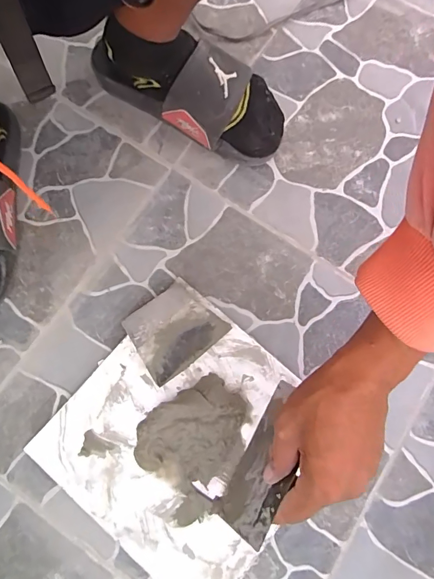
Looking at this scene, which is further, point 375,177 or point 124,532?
point 375,177

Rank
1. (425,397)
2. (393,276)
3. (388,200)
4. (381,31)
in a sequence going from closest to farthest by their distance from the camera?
(393,276) < (425,397) < (388,200) < (381,31)

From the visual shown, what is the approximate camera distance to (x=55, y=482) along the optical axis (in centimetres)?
39.1

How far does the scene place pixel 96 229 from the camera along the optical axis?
470 millimetres

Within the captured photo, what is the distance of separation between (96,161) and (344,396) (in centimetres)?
40.9

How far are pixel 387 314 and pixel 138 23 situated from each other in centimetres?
35.4

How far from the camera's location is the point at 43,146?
1.622 feet

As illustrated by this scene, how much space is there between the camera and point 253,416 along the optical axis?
0.414m

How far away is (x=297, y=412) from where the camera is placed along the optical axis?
28.2 centimetres

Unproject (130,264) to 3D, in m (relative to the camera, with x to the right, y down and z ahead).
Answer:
(-0.104, -0.031, 0.460)

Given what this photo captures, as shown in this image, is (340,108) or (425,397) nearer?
(425,397)

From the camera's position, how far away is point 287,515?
0.937ft

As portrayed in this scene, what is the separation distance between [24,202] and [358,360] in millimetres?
425

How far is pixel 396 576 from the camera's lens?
15.16 inches

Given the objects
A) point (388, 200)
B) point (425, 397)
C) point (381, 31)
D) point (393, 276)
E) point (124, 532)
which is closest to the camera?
point (393, 276)

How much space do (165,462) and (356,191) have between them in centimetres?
39.0

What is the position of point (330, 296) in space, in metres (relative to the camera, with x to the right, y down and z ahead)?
(0.134, 0.009, 0.455)

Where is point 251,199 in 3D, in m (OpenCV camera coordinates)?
(0.043, -0.113, 0.483)

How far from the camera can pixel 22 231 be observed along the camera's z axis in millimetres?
464

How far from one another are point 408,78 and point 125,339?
19.79 inches

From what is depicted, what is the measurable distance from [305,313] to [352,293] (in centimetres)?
6.0

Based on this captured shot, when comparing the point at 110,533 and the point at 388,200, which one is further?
the point at 388,200

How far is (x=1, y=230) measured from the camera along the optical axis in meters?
0.430
